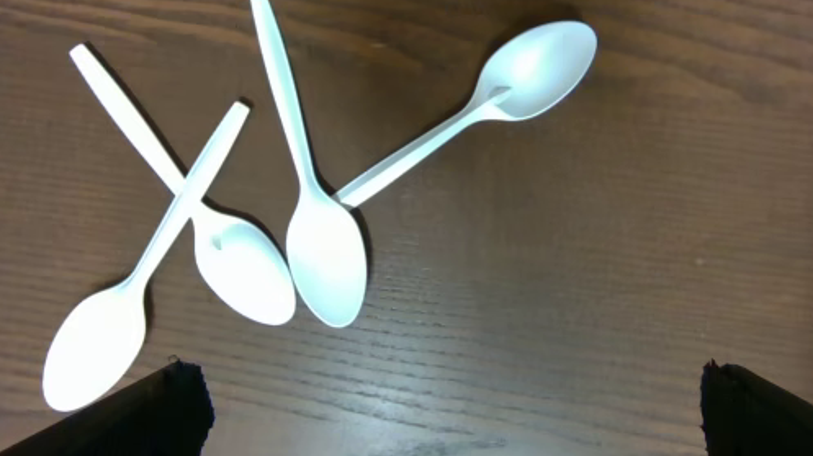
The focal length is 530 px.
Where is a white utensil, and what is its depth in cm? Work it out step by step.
Pixel: (97, 340)
Opposite edges: (54, 407), (241, 127)
Span in the image = √((241 - 54)² + (407 - 127)²) = 337 px
Actual span ≈ 16.3 cm
Depth = focal length × actual span / span in the image = 530 × 16.3 / 337 = 25.6 cm
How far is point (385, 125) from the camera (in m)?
0.263
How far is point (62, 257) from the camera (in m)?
0.262
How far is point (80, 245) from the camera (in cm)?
26.2
